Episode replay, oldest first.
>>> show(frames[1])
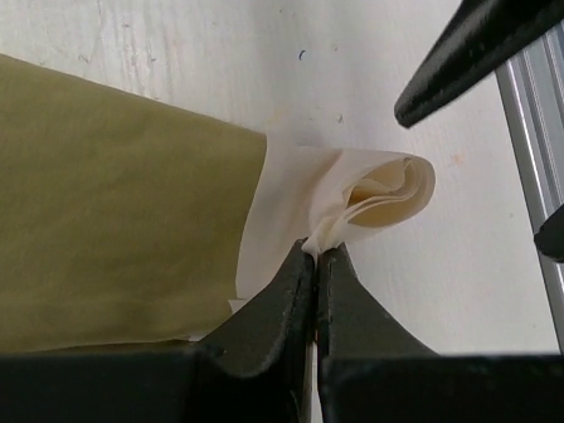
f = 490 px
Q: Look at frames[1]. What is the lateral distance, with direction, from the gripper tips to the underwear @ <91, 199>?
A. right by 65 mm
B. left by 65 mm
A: B
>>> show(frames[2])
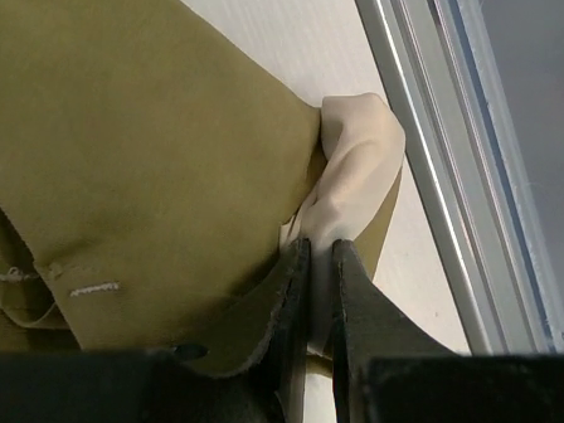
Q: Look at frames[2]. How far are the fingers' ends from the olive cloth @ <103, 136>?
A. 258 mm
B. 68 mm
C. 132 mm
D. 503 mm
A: B
